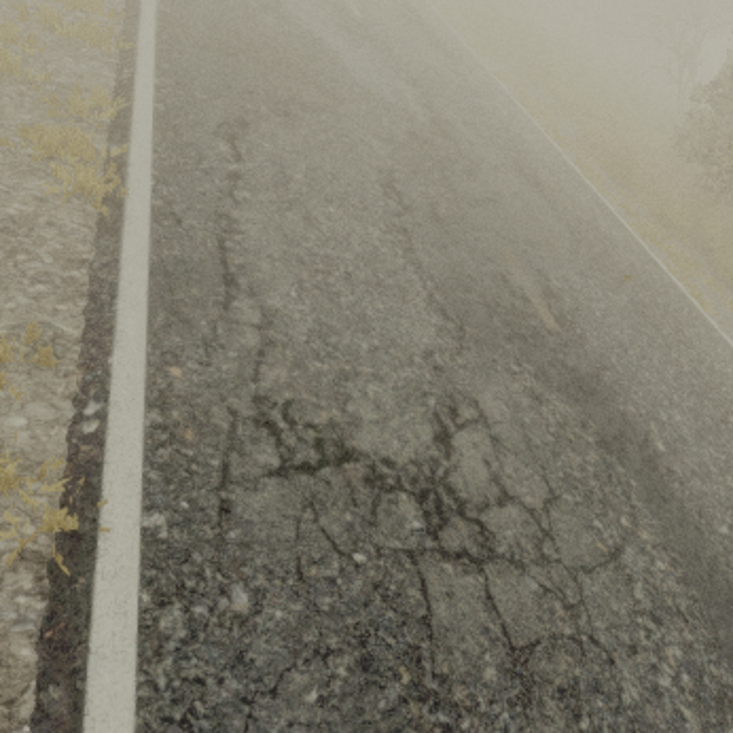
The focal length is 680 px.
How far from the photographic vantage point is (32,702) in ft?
9.03

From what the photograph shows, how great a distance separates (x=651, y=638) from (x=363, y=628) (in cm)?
177

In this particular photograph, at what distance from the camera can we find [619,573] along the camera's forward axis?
4.03 meters

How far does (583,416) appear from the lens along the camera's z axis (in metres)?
5.33

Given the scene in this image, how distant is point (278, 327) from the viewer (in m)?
4.89

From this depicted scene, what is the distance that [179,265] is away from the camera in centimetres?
510

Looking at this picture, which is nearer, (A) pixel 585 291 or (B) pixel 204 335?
(B) pixel 204 335

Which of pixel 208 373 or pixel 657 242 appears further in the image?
pixel 657 242

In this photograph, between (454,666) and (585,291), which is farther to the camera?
(585,291)

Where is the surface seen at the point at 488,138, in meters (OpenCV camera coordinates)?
(2.02, -3.64, 10.83)

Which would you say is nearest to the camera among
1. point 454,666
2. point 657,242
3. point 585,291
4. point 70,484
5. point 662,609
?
point 454,666

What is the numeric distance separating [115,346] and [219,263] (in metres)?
1.24

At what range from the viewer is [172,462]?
3.71 meters

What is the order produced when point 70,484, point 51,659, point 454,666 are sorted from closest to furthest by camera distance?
point 51,659 → point 454,666 → point 70,484

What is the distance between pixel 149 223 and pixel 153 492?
256cm

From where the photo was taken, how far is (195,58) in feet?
27.7

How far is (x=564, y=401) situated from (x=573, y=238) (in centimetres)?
409

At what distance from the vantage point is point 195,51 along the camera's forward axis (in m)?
8.61

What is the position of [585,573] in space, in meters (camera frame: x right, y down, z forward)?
(1.36, 1.27, 3.94)

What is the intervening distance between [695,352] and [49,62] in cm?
738

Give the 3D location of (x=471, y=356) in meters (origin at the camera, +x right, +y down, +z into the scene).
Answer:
(0.88, -0.08, 5.42)

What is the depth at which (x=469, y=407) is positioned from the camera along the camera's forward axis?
4.87m

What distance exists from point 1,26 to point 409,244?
4.49 metres
